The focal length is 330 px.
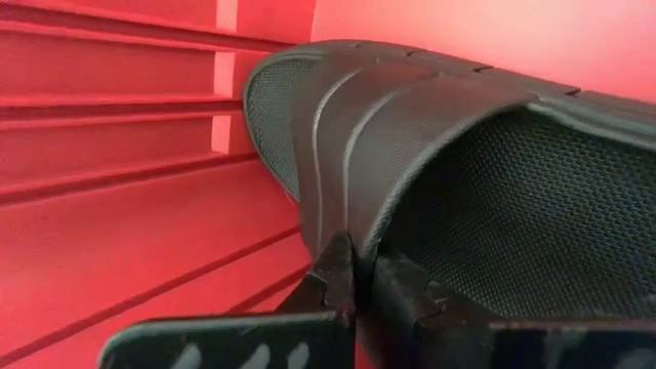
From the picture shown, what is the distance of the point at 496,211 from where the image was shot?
11.6cm

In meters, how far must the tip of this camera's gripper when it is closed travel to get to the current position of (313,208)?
0.034

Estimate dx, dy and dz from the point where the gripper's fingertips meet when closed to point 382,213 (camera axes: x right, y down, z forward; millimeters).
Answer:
(3, -12, -24)

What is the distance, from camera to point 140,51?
13.3 cm

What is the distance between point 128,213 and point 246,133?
73 mm

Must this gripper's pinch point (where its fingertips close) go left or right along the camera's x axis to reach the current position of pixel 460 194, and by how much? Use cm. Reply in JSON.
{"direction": "right", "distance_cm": 3.7}

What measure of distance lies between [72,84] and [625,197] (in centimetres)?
18.8

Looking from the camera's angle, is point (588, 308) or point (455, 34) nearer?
point (588, 308)

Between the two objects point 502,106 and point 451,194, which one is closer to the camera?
point 502,106

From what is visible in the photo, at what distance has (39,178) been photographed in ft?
0.407

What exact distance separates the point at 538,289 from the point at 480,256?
0.071 ft

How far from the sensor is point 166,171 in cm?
16.2

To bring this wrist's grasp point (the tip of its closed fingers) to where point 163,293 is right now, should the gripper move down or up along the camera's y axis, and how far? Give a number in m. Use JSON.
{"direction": "down", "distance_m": 0.026}

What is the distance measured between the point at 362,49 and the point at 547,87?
0.075 meters

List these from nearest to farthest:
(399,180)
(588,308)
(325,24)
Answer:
(399,180) → (588,308) → (325,24)

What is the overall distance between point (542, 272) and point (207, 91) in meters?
0.164

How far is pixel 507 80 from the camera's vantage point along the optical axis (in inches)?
4.43

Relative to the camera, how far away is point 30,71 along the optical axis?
0.365 feet

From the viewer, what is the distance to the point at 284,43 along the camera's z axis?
18.8 cm

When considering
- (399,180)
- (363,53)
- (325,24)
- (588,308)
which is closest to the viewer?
(399,180)

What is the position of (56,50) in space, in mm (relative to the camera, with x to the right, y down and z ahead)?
(-95, -48, 114)

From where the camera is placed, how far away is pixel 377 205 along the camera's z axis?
0.088 meters

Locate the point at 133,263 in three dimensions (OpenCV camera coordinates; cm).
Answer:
(-8.4, 3.3, 14.1)

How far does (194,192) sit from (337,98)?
0.095 meters

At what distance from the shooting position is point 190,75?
0.154 m

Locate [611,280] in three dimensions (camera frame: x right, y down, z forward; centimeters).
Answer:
(8.8, 2.9, 10.2)
